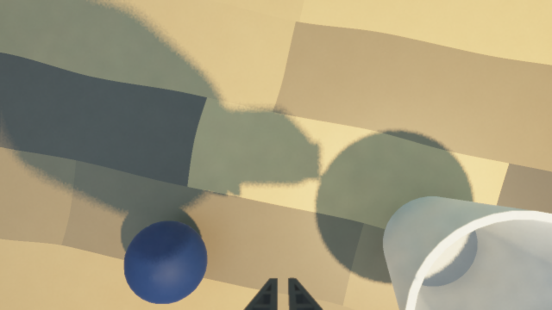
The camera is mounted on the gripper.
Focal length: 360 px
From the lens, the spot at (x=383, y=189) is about 21 centimeters away.
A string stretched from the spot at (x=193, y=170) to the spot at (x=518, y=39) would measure 19 centimeters.
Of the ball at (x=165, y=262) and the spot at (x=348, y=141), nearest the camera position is the ball at (x=165, y=262).
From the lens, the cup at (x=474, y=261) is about 20 centimeters away.
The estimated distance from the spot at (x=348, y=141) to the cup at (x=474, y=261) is 10 centimeters.
